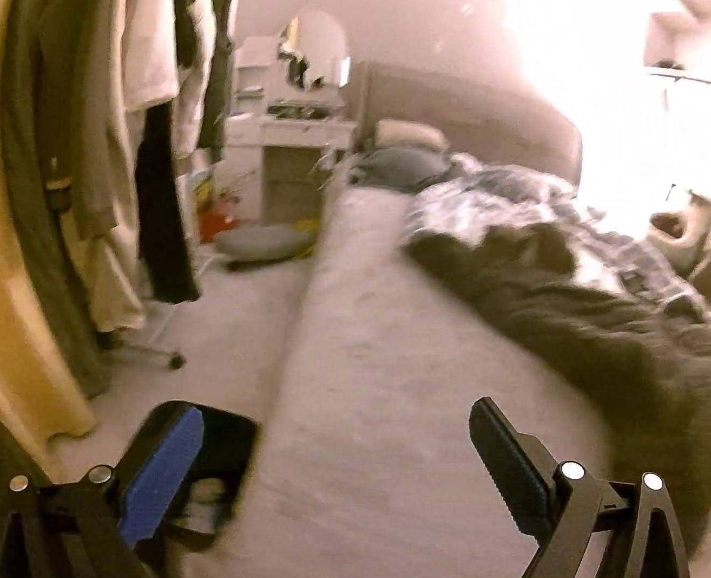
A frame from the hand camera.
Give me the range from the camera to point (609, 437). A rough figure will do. ~0.3 meters
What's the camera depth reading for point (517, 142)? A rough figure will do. ~1.7 meters
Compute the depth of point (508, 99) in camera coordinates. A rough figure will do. ~1.6 meters
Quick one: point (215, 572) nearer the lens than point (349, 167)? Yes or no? Yes
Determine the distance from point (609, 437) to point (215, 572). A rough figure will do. ~0.5 meters
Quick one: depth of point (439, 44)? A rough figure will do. ~1.6 meters
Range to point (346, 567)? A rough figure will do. ~0.2 meters
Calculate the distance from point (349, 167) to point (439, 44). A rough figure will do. ~1.1 meters
